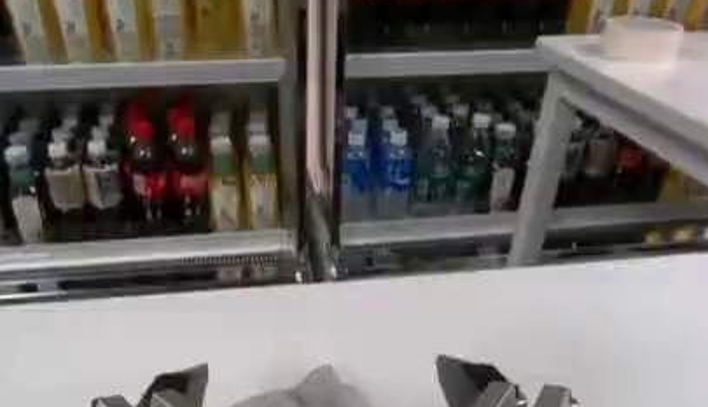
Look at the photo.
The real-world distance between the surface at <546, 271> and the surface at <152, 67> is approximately 78 cm.
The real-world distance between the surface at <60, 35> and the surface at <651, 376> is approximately 96 cm.
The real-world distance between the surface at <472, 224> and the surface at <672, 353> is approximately 89 cm.
